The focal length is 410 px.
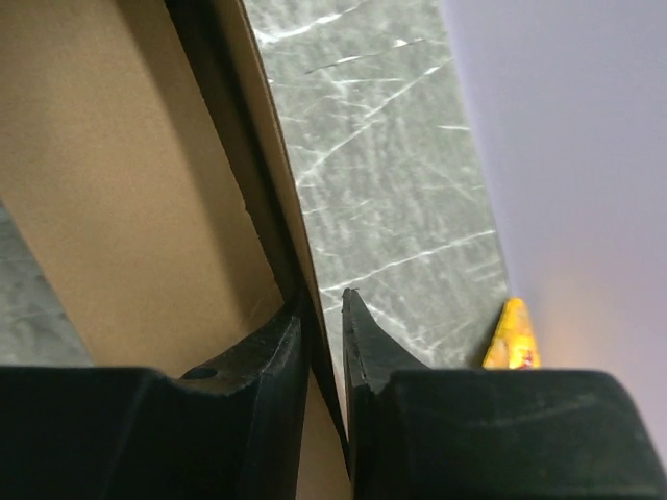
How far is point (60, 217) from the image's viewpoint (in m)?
0.118

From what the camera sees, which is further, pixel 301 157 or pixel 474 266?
pixel 474 266

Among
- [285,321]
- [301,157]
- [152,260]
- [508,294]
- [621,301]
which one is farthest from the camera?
[508,294]

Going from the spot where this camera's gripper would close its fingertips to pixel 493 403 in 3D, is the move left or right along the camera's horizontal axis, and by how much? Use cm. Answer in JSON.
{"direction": "right", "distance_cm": 1.7}

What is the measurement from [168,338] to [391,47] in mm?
416

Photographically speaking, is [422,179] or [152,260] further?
[422,179]

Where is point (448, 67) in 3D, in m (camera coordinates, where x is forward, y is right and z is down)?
(0.512, 0.135, -0.228)

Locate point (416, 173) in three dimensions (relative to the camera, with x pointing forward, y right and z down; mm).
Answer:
(478, 88, -87)

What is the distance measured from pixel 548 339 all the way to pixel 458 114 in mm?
367

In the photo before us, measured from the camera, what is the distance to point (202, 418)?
46mm

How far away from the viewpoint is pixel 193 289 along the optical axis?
0.449ft

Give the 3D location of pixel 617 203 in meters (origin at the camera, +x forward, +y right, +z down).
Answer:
(0.472, 0.322, -0.052)

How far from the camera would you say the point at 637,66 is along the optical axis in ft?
1.324

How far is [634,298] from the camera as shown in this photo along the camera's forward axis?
505mm

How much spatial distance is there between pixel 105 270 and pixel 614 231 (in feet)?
1.780

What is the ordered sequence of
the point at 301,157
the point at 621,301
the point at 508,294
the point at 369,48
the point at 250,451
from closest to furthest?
the point at 250,451
the point at 301,157
the point at 369,48
the point at 621,301
the point at 508,294

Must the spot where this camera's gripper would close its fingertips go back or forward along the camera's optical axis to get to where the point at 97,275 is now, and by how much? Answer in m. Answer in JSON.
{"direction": "back", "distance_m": 0.026}

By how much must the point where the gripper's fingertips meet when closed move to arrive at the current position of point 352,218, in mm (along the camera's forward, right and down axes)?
(270, 17, -49)

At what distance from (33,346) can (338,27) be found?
0.368 m

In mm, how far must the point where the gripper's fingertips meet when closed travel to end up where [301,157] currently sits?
252

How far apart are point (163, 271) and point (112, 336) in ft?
0.082

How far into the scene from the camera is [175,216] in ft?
0.436

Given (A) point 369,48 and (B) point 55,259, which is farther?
(A) point 369,48

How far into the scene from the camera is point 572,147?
1.577 ft

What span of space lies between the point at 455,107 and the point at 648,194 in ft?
0.784

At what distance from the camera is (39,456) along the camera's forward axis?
30mm

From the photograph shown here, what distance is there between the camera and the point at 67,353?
0.873ft
